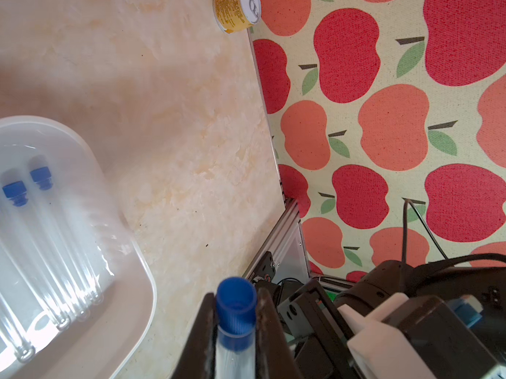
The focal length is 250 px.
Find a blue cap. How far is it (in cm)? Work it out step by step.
Location: (235, 297)
Edges: (218, 313), (255, 313)
Span in the image = 255 - 218 = 37 px
Actual span ≈ 1.3 cm
Distance from the camera = focal length * actual span / span in the image = 250 * 1.3 / 37 = 8.8 cm
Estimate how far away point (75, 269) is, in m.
0.277
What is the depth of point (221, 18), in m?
0.477
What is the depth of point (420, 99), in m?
0.510
